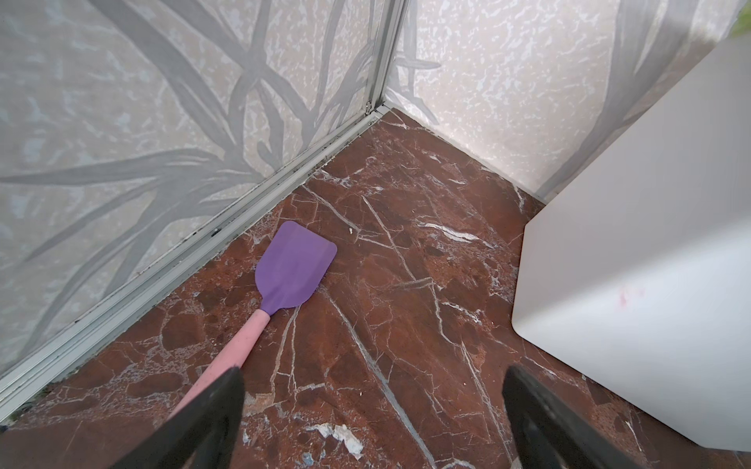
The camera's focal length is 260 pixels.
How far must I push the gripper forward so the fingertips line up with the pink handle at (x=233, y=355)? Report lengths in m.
0.105 m.

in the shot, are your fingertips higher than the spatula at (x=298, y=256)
No.

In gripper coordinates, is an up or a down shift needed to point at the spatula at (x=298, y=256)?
Down.

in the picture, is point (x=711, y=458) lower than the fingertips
Yes.

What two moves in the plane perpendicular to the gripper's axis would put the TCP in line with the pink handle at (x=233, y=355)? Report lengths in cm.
12.4 cm to the left and 11.0 cm down.

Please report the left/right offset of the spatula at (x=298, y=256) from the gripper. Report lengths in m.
0.083 m to the left.

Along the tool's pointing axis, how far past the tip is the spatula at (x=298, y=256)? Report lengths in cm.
19.8 cm.

